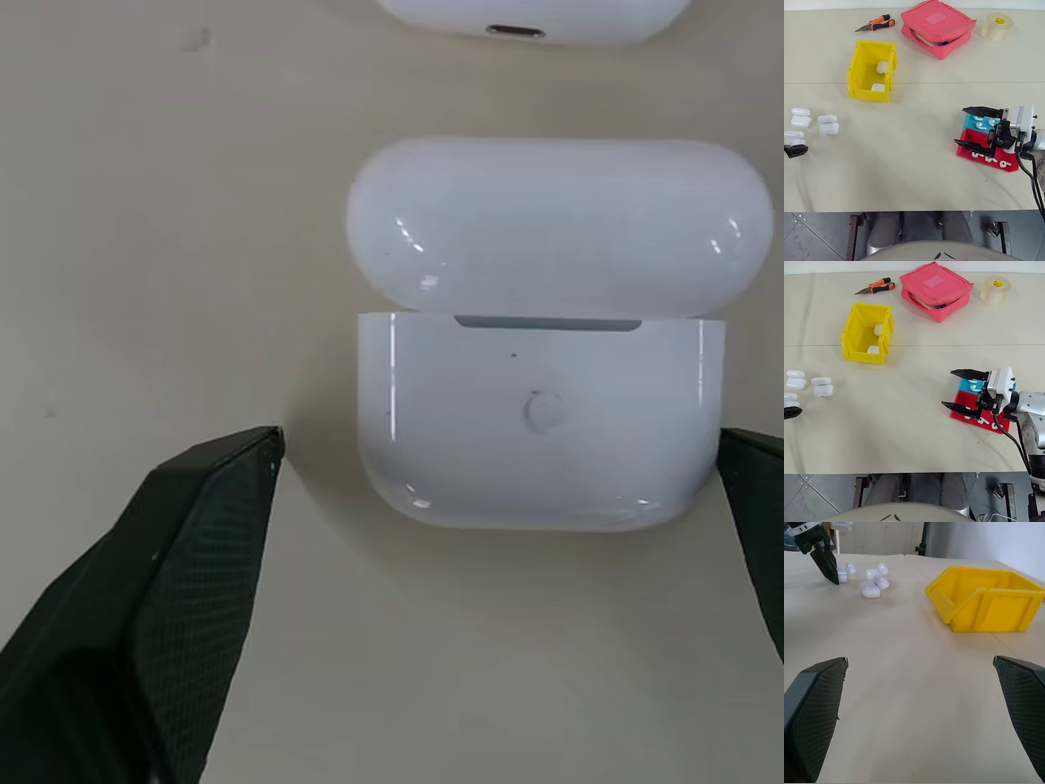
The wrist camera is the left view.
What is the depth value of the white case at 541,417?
Approximately 8.5 cm.
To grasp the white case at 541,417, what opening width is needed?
Approximately 4.9 cm.
